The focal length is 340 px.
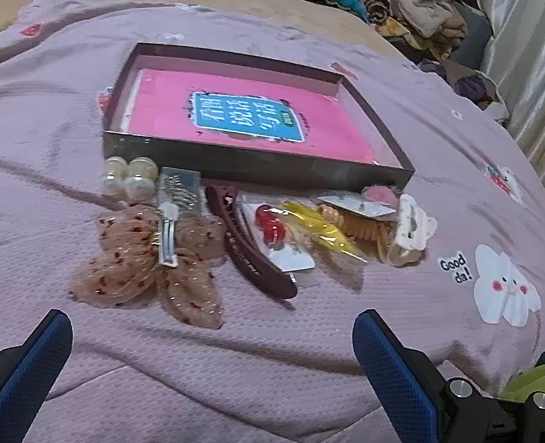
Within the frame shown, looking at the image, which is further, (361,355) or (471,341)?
(471,341)

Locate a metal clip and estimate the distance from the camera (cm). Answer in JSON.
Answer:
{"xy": [168, 239], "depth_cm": 20.5}

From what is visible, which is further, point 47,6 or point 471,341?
point 47,6

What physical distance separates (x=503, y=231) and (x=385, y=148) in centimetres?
21.8

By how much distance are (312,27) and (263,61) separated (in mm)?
487

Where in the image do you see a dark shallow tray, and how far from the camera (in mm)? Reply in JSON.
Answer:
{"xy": [255, 159], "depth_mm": 285}

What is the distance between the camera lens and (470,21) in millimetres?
1562

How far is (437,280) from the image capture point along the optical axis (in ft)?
0.986

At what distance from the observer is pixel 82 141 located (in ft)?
0.912

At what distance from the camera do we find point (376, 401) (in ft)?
0.735

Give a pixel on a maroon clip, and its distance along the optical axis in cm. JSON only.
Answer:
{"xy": [252, 251], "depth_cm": 22.9}

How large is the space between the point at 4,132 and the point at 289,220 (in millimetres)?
285

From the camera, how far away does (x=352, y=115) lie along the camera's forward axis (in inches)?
18.04

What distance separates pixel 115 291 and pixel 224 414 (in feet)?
0.330

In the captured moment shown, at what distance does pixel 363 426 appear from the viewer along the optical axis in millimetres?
221

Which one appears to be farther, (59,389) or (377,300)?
(377,300)

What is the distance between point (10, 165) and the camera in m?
0.224

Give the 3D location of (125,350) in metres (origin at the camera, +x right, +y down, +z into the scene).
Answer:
(-0.084, 0.076, 0.177)

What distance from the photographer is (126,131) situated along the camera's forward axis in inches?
12.02

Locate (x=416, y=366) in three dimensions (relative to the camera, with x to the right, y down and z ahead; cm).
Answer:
(4.1, 3.8, 8.2)
